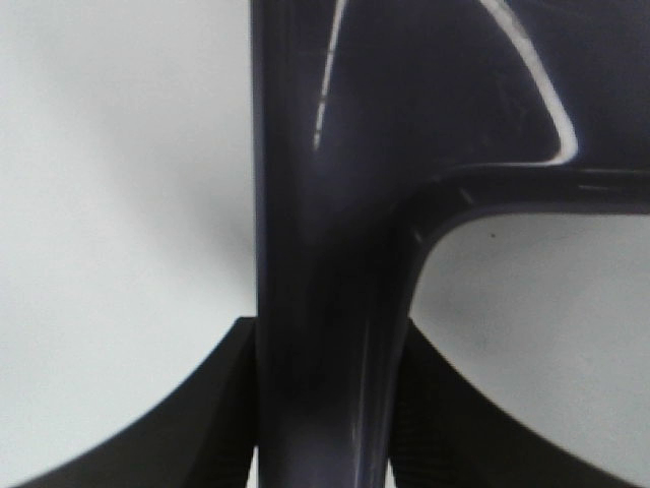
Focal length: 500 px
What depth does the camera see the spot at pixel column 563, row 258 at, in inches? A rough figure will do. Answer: About 6 inches from the camera.
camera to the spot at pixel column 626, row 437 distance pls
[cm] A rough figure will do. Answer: That's 15 centimeters.
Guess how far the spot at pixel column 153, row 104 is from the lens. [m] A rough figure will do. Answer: The camera is 0.16 meters from the spot at pixel column 153, row 104.
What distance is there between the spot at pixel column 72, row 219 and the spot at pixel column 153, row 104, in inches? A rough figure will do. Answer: About 2 inches, straight-line.
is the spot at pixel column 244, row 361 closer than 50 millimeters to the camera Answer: No.
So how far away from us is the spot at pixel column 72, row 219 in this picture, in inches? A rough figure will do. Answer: Estimated at 7 inches.
